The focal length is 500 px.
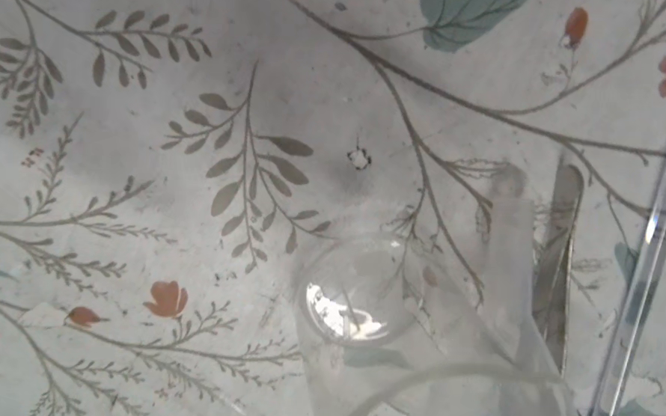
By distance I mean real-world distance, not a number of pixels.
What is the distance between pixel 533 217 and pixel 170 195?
104 millimetres

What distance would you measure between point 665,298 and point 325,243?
112 mm

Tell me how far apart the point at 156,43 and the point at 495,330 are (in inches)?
5.05

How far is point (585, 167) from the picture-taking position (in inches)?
6.01

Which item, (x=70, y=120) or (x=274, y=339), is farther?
(x=274, y=339)

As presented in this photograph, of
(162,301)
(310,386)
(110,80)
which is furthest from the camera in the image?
(310,386)

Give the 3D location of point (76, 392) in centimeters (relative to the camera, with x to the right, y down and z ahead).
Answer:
(-8.1, 5.4, 14.9)

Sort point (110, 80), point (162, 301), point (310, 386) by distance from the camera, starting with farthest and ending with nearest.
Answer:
point (310, 386) → point (162, 301) → point (110, 80)

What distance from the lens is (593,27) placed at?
0.14 m

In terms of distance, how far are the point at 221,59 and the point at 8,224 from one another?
71mm

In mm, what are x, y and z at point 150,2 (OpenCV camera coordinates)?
(-44, -45, 113)

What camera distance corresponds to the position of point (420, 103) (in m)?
0.14

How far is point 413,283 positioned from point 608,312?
66mm

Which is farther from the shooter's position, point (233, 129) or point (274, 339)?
point (274, 339)

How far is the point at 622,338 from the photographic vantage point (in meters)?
0.18

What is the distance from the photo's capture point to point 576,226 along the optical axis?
0.16m

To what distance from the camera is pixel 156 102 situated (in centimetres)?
12.1

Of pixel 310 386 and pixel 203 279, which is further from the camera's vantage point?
pixel 310 386

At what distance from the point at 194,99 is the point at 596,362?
15.3 cm

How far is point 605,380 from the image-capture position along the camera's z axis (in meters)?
0.19

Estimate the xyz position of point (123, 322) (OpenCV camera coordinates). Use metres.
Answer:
(-0.063, 0.032, 0.143)

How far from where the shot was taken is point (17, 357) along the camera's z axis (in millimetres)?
140

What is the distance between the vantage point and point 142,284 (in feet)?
0.46
